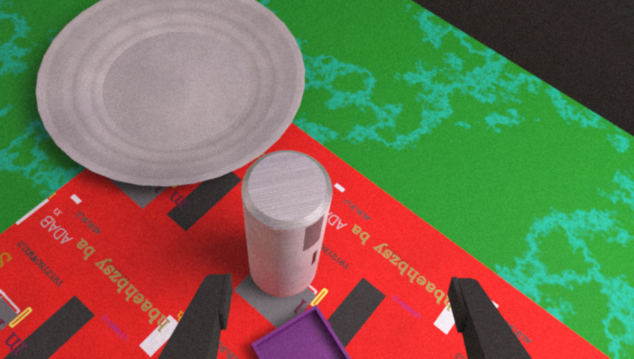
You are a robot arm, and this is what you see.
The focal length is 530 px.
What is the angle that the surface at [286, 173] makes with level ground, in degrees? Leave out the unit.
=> 0
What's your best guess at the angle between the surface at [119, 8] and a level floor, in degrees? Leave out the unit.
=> 23
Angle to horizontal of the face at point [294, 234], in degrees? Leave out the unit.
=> 90
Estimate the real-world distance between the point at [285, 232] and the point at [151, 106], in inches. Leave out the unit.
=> 9.7
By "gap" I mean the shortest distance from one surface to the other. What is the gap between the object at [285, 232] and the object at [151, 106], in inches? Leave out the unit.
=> 2.3
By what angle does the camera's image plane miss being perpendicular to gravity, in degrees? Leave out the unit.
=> 30
